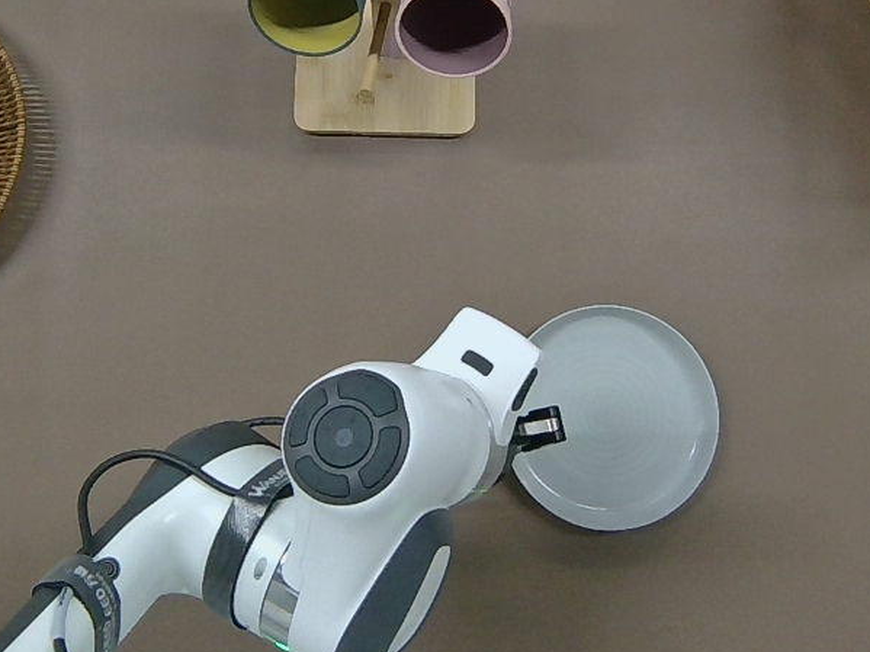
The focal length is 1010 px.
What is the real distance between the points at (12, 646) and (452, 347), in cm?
30.7
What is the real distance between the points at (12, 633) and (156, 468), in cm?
12.5
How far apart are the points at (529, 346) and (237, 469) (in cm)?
20.0
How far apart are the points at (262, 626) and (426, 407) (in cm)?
15.4
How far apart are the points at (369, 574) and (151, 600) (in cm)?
13.0
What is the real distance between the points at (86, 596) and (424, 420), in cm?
19.1
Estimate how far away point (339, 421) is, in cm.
52.0
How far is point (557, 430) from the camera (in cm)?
74.7
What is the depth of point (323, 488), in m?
0.510
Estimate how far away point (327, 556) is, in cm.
52.4
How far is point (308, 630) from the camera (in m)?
0.535
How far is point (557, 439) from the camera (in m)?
0.747
